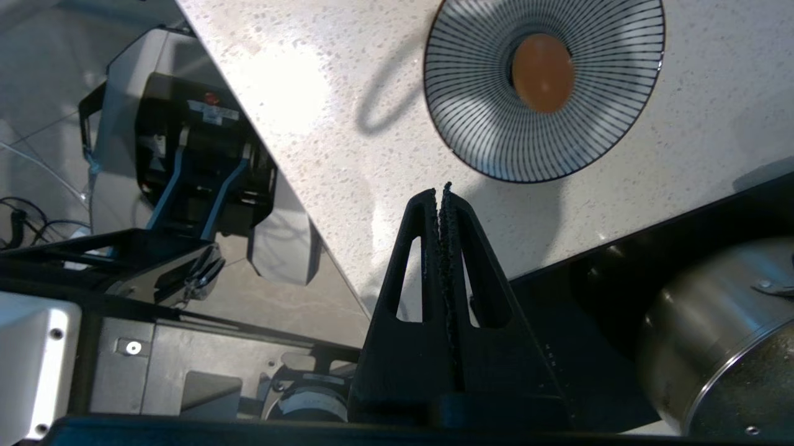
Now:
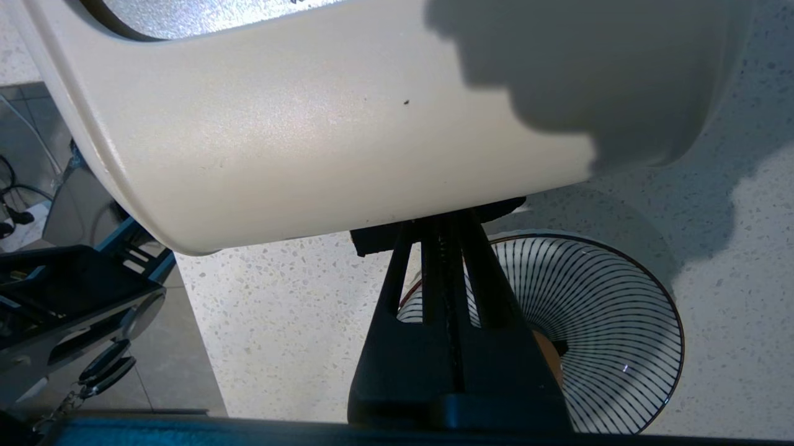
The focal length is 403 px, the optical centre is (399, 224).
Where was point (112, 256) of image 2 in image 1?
[162, 231]
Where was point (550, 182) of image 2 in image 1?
out of view
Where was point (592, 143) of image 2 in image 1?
out of view
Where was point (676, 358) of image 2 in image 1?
[658, 13]
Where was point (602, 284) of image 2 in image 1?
out of view
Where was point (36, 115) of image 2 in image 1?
[39, 150]
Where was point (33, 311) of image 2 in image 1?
[124, 263]
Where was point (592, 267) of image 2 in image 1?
out of view
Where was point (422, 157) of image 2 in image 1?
out of view
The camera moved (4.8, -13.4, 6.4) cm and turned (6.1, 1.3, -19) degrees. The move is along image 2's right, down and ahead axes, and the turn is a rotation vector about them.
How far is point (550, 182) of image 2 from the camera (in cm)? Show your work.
Same point in image 1: out of view, so can't triangulate
Depth by eye: about 7.8 cm
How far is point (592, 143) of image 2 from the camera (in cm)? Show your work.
Same point in image 1: out of view, so can't triangulate
Depth by eye: about 7.0 cm
